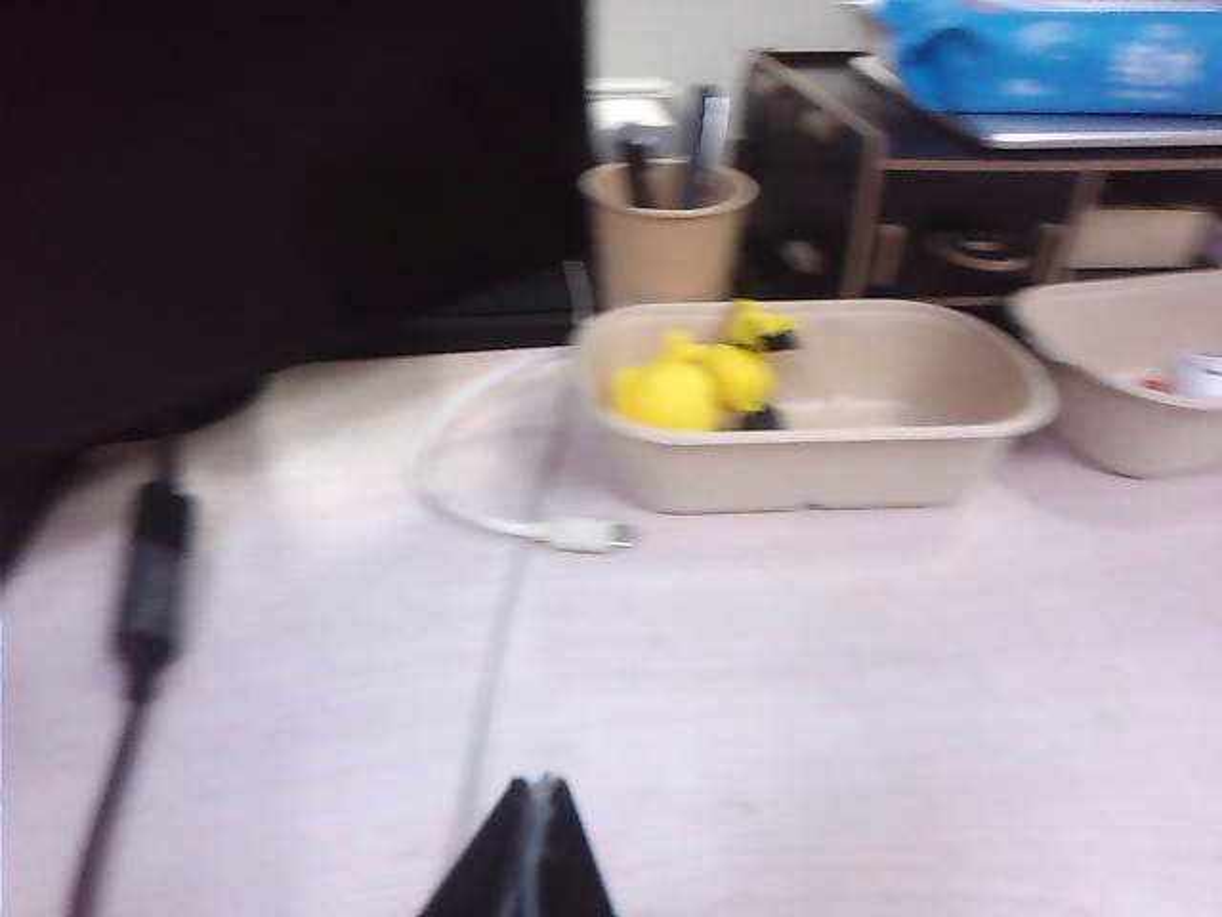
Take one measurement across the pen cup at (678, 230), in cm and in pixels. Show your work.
Real size ≈ 6.6 cm
Opposite edges: (594, 237), (741, 226)
Size in the image = √((741 − 594)² + (237 − 226)²) = 147 px
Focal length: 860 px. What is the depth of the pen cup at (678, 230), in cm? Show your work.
Depth = focal length × real size ÷ size in the image = 860 × 6.6 ÷ 147 = 38.6 cm
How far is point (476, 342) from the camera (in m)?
0.449
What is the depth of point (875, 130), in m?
0.368
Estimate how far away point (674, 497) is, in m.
0.332
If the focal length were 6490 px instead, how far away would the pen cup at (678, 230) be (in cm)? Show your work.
Depth = focal length × real size ÷ size in the image = 6490 × 6.6 ÷ 147 = 291.4 cm
